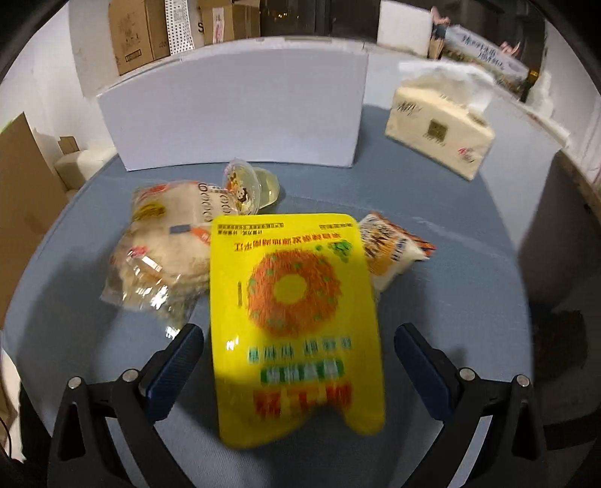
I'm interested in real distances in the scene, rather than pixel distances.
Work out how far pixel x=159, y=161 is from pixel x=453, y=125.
approx. 346 mm
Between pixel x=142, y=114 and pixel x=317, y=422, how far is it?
approx. 298 mm
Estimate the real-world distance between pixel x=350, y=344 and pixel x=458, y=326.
approx. 89 mm
